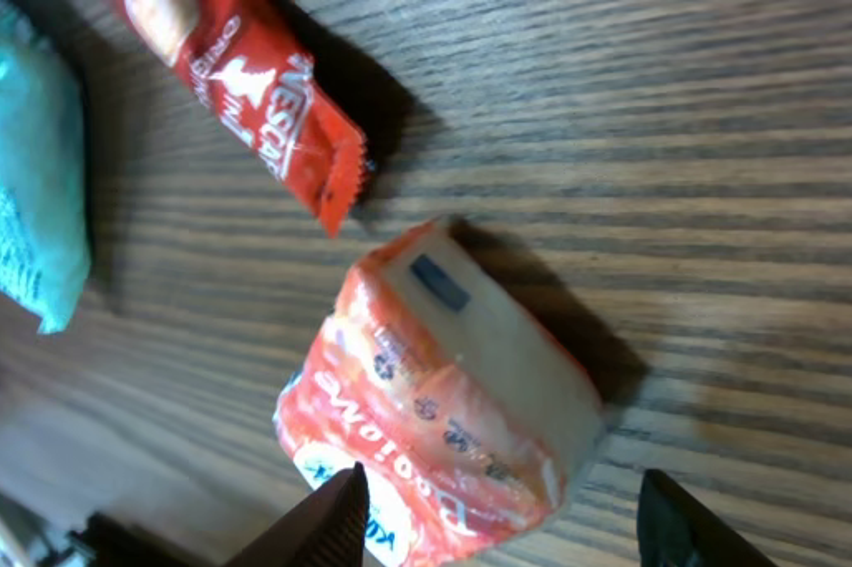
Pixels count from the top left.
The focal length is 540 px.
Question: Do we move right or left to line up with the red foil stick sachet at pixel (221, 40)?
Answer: left

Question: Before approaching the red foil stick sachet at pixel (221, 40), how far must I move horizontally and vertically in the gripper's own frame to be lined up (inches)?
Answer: left 2.1 in, then up 2.9 in

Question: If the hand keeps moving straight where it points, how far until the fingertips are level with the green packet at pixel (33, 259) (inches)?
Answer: 3.2 in

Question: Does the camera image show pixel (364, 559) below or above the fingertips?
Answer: below

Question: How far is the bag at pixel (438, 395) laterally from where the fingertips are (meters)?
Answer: left 0.010 m

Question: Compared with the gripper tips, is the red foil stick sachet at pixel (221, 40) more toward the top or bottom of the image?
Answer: top

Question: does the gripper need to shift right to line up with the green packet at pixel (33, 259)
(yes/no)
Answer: no

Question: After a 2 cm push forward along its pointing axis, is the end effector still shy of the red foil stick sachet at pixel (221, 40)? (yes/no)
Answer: yes

